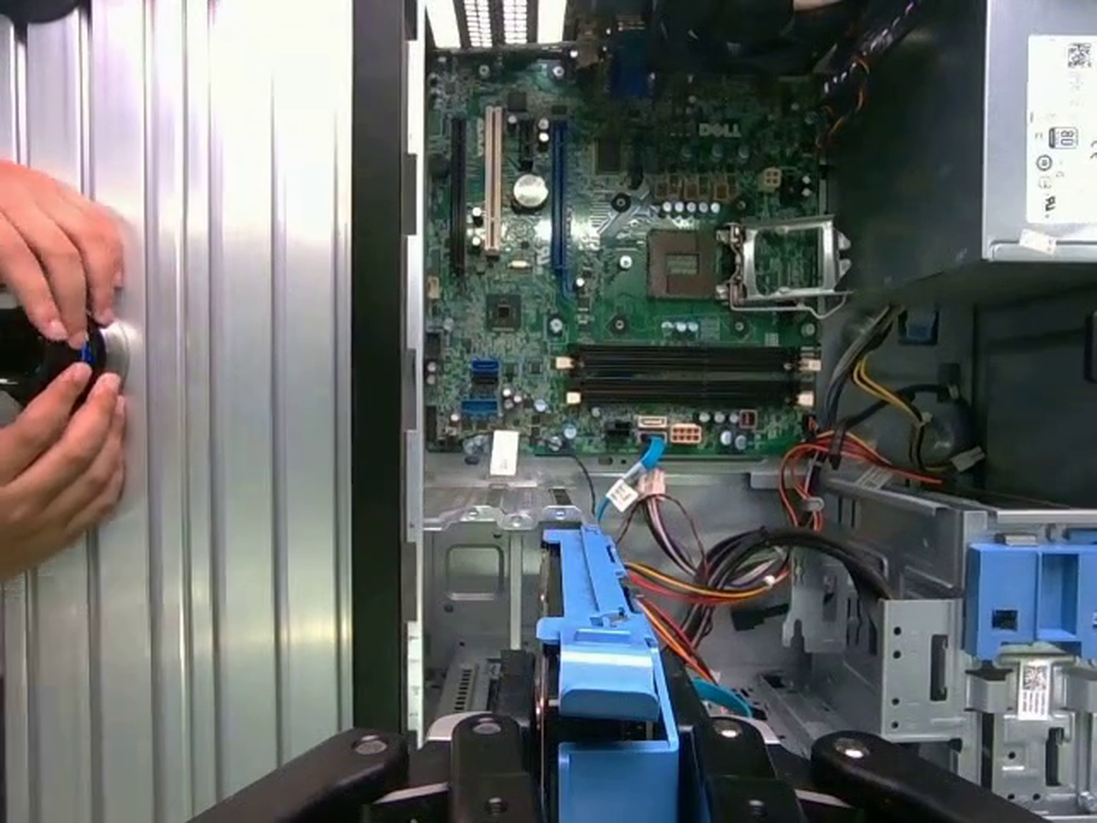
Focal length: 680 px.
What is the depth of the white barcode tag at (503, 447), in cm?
36.3
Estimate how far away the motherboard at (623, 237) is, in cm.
41.6
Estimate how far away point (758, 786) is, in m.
0.090
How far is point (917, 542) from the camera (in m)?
0.316
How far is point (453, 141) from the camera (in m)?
0.407
